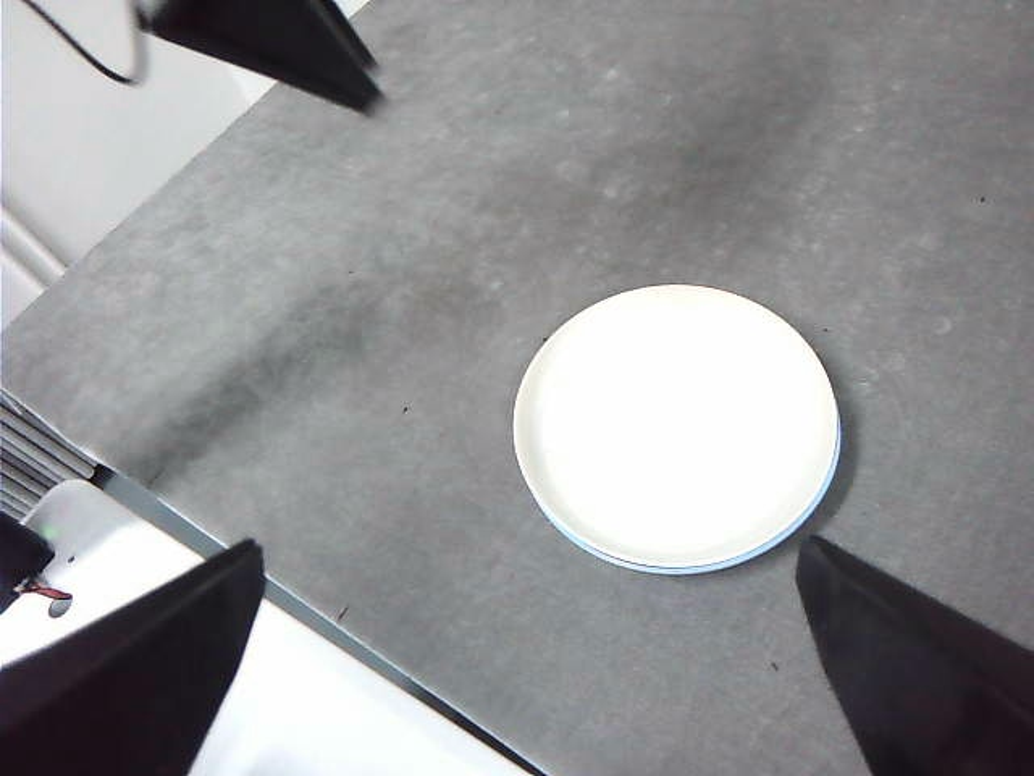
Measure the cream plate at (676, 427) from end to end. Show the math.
True size ≈ 20.8 cm
Opposite edges: (512, 430), (840, 430)
Size in pixels = 840 − 512 = 328 px
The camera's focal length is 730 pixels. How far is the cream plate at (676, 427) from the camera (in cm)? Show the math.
Depth = focal length × true size ÷ size in pixels = 730 × 20.8 ÷ 328 = 46.3 cm
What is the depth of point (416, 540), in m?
0.494
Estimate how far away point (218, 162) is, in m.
0.824
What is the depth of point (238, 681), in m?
0.466
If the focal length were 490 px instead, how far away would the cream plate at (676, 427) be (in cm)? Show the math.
Depth = focal length × true size ÷ size in pixels = 490 × 20.8 ÷ 328 = 31.1 cm
